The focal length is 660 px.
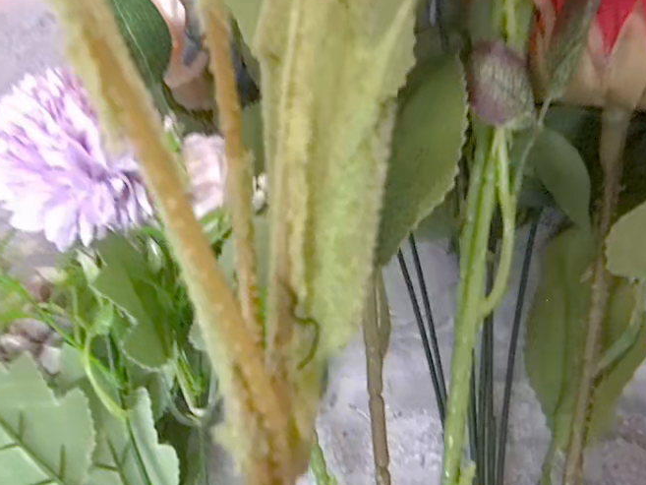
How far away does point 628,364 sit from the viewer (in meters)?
0.19

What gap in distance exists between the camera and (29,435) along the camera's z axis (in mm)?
202

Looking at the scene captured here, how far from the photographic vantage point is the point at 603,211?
0.20 metres

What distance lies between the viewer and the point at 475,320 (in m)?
0.18

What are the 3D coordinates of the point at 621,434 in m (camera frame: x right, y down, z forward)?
(0.100, 0.061, 0.232)

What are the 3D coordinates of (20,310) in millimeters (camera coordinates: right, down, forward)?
(-103, 21, 214)

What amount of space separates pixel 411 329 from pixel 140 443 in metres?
0.11

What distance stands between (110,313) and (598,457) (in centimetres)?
17.0

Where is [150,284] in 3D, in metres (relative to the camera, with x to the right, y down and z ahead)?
(-0.056, 0.012, 0.204)

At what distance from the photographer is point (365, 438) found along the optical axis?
0.835ft

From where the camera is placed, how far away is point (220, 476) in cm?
26.6

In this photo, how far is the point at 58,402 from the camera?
0.21 m

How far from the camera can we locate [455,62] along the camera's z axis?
7.72 inches

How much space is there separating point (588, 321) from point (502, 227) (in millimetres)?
36

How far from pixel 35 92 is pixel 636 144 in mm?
183

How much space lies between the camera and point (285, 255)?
0.10m
